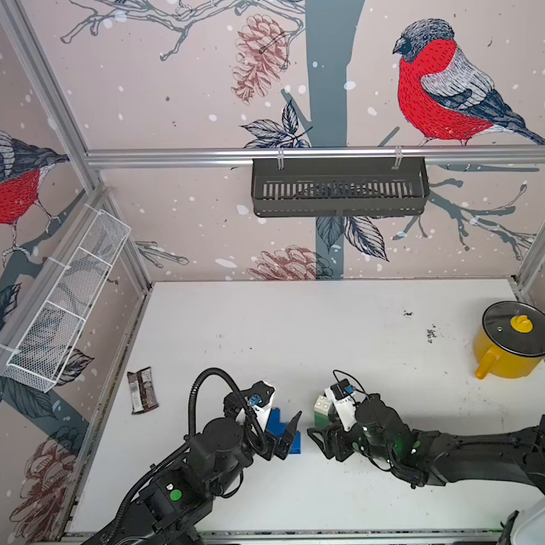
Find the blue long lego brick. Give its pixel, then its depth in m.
(296, 448), 0.870 m
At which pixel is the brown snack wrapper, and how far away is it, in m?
(143, 396), 0.968 m
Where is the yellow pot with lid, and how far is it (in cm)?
(513, 337), 94.6 cm
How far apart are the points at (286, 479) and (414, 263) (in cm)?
73.3
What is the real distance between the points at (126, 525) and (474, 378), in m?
0.812
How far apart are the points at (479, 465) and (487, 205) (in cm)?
77.2
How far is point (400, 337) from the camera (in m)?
1.099
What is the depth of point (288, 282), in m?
1.263
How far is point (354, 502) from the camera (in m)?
0.833
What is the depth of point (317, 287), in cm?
125.9
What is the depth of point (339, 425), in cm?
76.5
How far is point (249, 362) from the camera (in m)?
1.056
